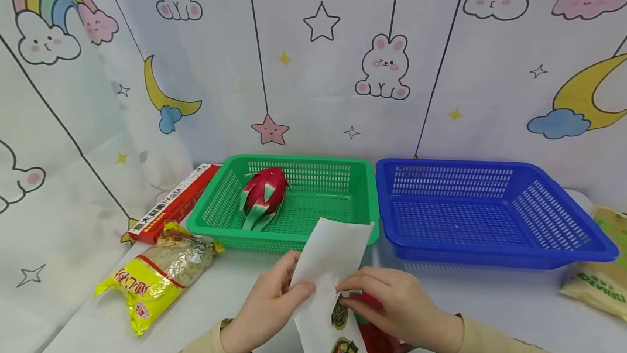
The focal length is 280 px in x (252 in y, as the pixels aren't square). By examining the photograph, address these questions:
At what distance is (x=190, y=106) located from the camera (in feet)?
2.297

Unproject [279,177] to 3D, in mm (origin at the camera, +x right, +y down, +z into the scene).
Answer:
(-78, 3, 622)

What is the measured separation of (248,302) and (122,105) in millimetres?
512

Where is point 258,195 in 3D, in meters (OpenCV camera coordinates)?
(-0.118, 0.045, 0.586)

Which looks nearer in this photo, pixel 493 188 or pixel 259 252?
pixel 259 252

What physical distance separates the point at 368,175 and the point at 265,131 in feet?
0.997

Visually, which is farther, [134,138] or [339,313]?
[134,138]

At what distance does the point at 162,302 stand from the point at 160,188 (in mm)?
334

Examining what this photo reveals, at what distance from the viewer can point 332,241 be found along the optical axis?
0.311 m

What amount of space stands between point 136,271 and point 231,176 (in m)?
0.280

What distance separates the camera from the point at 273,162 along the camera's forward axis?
680 millimetres

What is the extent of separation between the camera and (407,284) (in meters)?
0.305

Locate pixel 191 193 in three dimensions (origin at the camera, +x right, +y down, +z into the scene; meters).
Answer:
(-0.301, 0.045, 0.667)

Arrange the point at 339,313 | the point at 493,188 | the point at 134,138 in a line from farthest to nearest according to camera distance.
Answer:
the point at 493,188, the point at 134,138, the point at 339,313

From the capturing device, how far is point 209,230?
52.2 centimetres

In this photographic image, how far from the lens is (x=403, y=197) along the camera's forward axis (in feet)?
2.209

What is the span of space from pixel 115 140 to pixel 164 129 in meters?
0.149

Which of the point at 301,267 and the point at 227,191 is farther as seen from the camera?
the point at 227,191

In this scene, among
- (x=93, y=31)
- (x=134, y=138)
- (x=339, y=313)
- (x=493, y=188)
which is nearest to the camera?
(x=339, y=313)

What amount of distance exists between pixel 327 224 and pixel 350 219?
333mm

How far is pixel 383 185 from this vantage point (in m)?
0.569

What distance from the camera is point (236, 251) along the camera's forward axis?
0.562 meters

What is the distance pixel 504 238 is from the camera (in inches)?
22.79
